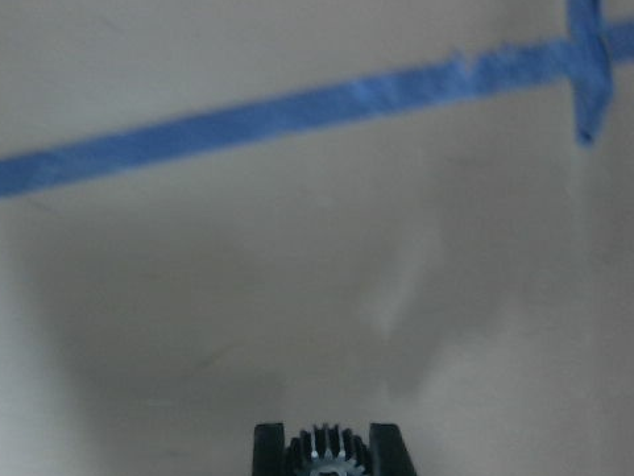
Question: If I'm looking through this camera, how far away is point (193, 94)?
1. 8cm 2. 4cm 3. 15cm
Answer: 3

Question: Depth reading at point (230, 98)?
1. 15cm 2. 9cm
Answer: 1

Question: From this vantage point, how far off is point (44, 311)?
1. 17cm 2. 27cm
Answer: 1

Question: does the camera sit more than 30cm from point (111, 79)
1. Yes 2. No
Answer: 2

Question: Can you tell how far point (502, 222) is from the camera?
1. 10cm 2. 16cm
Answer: 2

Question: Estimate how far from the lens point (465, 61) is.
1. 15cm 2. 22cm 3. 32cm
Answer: 1

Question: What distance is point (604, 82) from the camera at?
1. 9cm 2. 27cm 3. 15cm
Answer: 3

